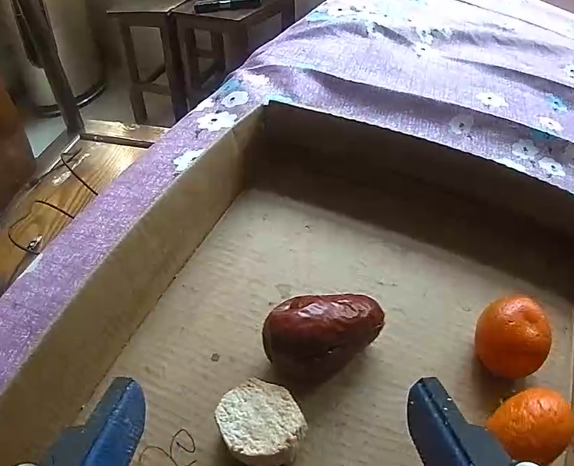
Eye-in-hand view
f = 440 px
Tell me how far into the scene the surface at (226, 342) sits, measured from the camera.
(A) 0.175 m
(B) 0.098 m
(A)
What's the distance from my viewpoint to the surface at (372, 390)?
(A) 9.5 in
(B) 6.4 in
(B)
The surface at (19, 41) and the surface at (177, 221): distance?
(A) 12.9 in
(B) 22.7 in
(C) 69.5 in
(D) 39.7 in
(C)
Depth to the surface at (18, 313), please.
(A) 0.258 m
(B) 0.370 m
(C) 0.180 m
(C)
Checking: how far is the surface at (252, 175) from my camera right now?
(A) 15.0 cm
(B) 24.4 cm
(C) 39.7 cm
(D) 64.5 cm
(B)
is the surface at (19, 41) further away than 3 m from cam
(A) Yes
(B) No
(B)
